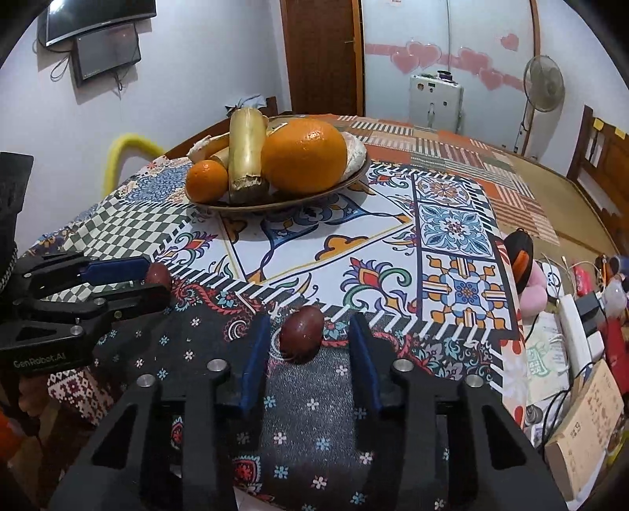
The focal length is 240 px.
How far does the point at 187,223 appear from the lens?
21.4cm

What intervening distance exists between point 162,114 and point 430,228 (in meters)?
1.637

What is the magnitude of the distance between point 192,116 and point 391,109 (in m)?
1.562

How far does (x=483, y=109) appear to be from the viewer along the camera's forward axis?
1271mm

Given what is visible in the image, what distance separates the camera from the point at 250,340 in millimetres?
89

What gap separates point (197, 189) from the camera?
17.6 cm

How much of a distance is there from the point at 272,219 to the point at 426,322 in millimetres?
143

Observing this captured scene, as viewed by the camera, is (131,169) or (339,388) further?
(131,169)

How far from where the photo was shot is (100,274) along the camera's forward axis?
129mm

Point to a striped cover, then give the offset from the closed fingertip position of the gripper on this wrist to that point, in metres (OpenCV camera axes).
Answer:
[452, 144], offset (0.631, -0.543, 0.705)

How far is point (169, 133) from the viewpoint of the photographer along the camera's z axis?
122.4 cm

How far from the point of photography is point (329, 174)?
0.164m

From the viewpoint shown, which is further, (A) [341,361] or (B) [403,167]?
(B) [403,167]

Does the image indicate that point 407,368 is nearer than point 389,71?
Yes

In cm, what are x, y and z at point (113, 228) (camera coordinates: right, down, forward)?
(-24.5, -4.0, 23.3)

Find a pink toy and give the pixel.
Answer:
(531, 290)

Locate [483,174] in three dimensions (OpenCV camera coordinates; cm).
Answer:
(61.1, -29.9, 64.2)

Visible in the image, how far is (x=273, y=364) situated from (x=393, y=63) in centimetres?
216.1

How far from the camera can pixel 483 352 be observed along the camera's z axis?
0.103m
